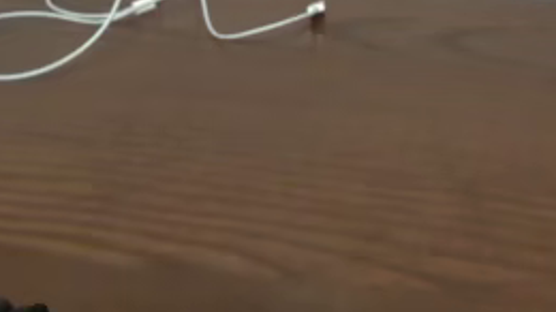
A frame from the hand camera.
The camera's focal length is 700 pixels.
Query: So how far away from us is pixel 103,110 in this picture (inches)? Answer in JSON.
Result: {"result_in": 17.2}
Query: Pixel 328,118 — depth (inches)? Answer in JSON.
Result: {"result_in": 16.9}
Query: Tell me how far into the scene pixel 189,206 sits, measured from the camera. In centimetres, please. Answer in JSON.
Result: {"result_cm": 36.7}
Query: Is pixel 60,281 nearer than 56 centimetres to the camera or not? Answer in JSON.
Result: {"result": true}
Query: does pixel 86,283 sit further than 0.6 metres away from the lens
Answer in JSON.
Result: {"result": false}
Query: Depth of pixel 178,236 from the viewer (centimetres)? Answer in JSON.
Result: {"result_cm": 35.0}
